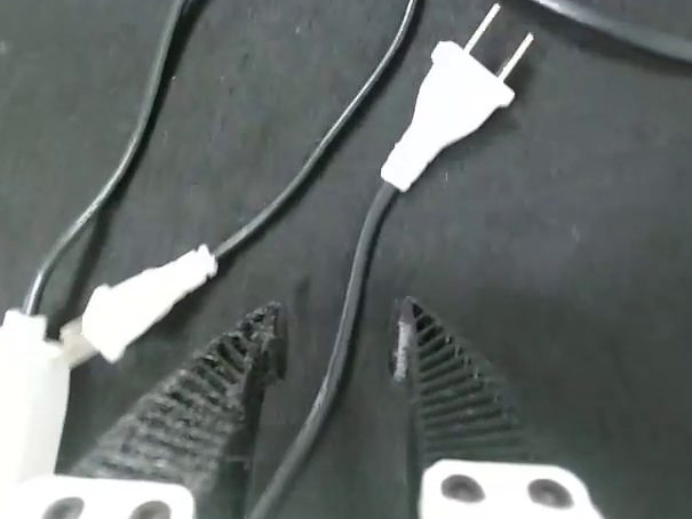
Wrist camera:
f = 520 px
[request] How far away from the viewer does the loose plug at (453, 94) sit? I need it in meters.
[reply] 0.142 m.
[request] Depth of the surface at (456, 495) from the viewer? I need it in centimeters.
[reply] 7.8 cm.
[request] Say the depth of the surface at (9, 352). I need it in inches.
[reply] 6.0 in.
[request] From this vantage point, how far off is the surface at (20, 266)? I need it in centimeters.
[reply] 17.0 cm.
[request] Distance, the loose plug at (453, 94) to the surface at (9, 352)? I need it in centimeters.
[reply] 14.8 cm.
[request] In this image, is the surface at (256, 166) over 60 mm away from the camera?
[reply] Yes.
